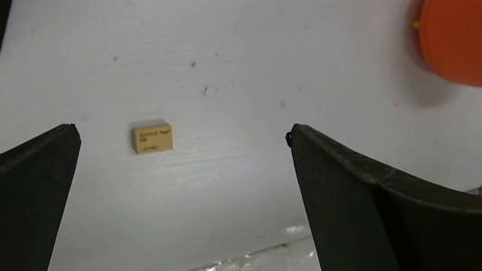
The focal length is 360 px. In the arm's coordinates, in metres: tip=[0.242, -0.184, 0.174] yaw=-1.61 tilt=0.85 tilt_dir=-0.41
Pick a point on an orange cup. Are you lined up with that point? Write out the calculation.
Orange cup: pixel (453, 19)
Going straight down, the gripper lands at: (118, 90)
Offset right in the image ~ 0.338 m
Offset up in the image ~ 0.063 m
Image right, in the arm's axes = (cos(yaw), sin(yaw)) = (cos(-1.61), sin(-1.61)) = (-0.039, -0.999)
Image up, in the arm's axes = (-sin(yaw), cos(yaw)) = (0.999, -0.039)
Move = offset right * image right + offset up * image up = 0.338 * (-0.039, -0.999) + 0.063 * (0.999, -0.039) = (0.050, -0.340) m
Target = tip + move = (0.242, -0.184) + (0.050, -0.340) = (0.292, -0.524) m
Length of the move = sqrt(0.050**2 + (-0.340)**2) = 0.344 m
Lined up (within 0.02 m)? 0.344 >= 0.02, so no
